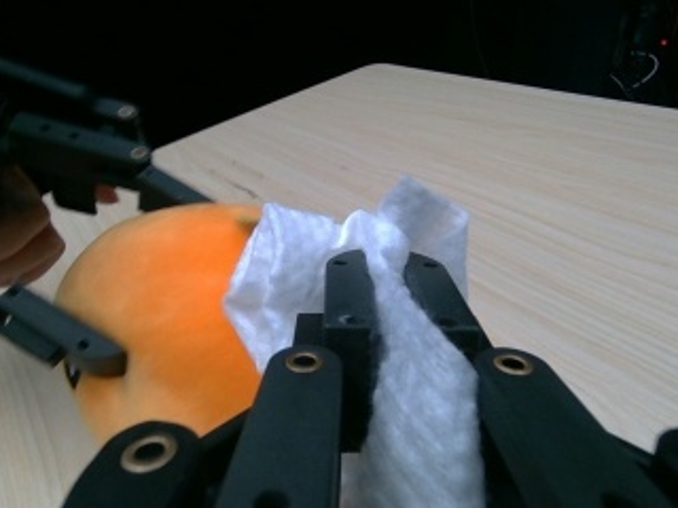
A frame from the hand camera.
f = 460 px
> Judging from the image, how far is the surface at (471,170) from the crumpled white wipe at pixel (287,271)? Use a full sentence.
In the real scene, the surface at (471,170) and the crumpled white wipe at pixel (287,271) are separated by 32.6 cm, point to point.
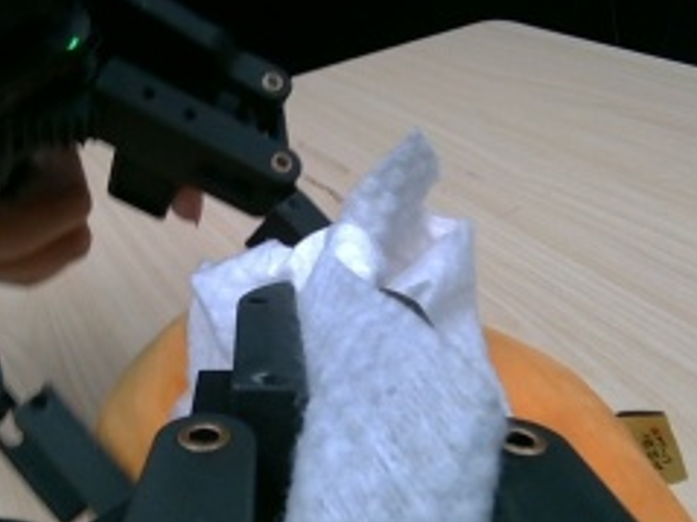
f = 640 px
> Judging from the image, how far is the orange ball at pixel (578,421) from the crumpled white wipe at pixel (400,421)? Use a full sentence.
In the real scene, the orange ball at pixel (578,421) and the crumpled white wipe at pixel (400,421) are separated by 7.0 cm, point to point.
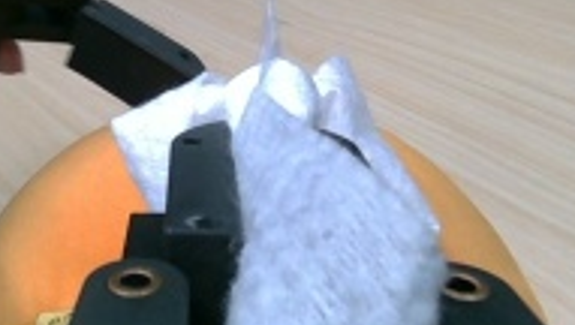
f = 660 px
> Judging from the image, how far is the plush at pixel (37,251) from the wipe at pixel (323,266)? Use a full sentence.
In the real scene, the plush at pixel (37,251) and the wipe at pixel (323,266) are separated by 7.7 cm, point to point.
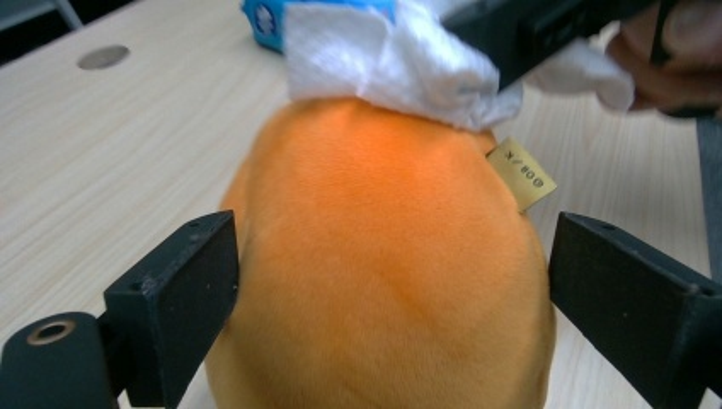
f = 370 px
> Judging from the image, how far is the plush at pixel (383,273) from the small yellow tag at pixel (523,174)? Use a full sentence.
In the real scene, the plush at pixel (383,273) and the small yellow tag at pixel (523,174) are separated by 4.9 cm, point to point.
